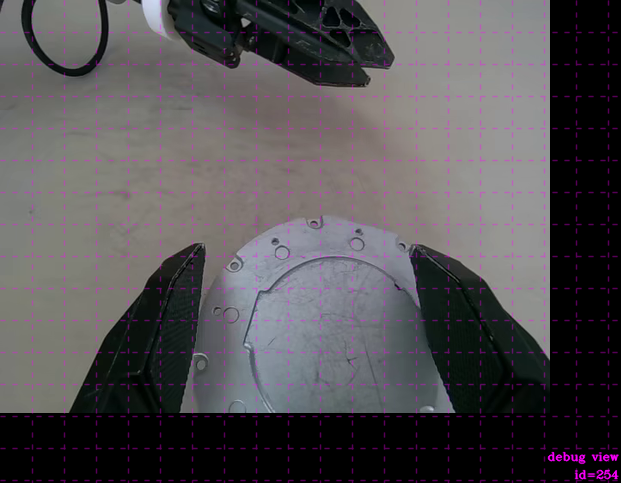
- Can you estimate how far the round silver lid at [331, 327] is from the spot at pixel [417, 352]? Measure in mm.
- roughly 23 mm
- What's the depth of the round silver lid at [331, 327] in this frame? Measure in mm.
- roughly 93 mm
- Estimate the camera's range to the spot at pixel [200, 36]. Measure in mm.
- roughly 146 mm
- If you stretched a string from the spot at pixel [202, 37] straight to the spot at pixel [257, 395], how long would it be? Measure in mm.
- roughly 138 mm
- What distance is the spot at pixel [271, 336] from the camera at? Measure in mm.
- roughly 92 mm
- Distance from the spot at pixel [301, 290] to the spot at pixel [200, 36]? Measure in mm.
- roughly 116 mm
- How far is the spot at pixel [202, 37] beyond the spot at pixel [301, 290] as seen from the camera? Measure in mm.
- roughly 47 mm
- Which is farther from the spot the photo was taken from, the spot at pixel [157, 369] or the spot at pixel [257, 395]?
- the spot at pixel [257, 395]
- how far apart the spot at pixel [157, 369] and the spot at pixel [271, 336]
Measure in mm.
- roughly 36 mm
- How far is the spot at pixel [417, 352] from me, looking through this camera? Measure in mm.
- roughly 90 mm
